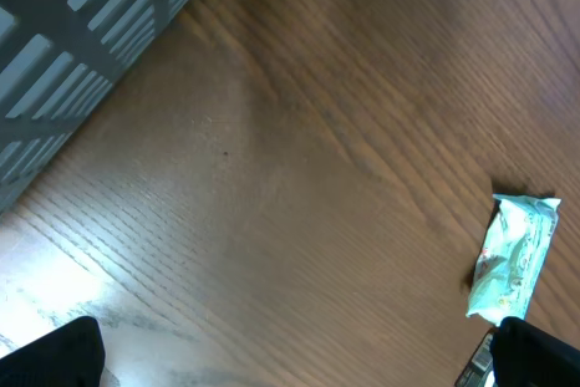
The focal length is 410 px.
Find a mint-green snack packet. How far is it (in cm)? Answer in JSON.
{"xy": [522, 228], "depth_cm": 33.2}
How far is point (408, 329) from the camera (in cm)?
35.0
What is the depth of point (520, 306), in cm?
34.2
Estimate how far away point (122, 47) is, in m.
0.212
